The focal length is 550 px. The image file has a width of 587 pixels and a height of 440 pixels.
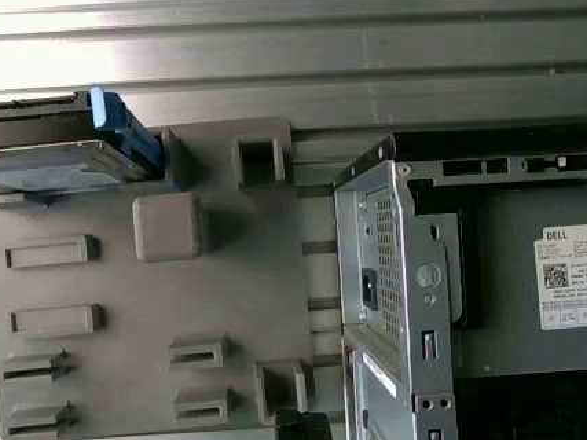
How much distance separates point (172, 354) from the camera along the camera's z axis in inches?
13.65

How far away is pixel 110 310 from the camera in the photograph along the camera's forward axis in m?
0.37

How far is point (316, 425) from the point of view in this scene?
14.8 centimetres

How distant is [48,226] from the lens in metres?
0.36

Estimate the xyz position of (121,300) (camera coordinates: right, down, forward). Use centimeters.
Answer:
(-11.8, 5.5, 36.7)

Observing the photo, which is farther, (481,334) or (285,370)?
(285,370)

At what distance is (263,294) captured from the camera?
0.38m

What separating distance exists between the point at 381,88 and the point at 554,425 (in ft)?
0.84

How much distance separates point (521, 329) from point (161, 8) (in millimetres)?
312

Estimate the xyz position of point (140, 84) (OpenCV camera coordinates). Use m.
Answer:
(-0.108, -0.096, 0.379)

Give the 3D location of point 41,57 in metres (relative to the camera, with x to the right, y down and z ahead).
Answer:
(-0.178, -0.115, 0.375)

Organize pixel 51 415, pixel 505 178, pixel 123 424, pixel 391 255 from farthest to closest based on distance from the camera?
1. pixel 123 424
2. pixel 51 415
3. pixel 391 255
4. pixel 505 178

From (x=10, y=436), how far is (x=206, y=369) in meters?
0.13

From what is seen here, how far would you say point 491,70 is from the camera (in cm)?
39.6

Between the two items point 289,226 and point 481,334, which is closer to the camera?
point 481,334

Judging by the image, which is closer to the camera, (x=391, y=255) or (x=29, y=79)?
(x=391, y=255)

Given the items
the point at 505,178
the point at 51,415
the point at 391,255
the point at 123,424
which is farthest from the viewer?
the point at 123,424

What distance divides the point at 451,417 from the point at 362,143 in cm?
22.0

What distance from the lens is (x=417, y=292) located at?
21.2 centimetres

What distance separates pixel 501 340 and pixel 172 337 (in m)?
0.22

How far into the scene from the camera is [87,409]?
14.33 inches

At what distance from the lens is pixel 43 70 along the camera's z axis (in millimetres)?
375

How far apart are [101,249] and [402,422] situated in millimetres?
235
